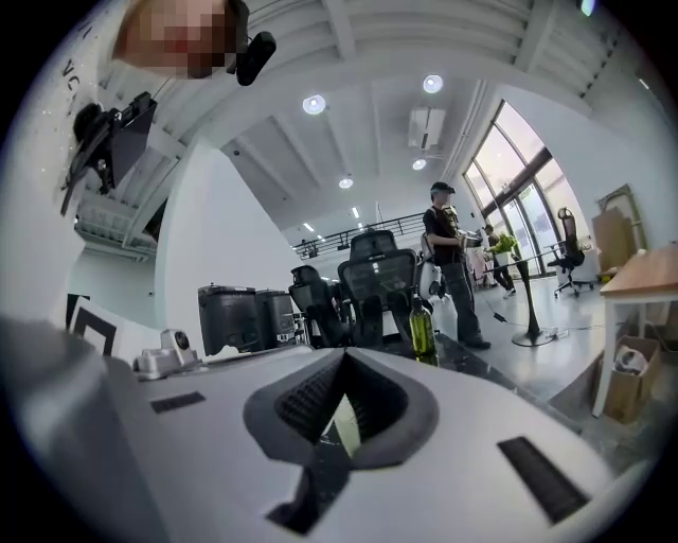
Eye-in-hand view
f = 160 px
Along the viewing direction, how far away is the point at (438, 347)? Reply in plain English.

Around 15.6 inches.

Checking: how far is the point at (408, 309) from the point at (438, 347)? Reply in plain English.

It's about 26.3 inches.

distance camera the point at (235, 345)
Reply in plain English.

Its depth is about 41.2 inches.

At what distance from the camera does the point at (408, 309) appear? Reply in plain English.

The camera is 40.9 inches from the point at (408, 309).

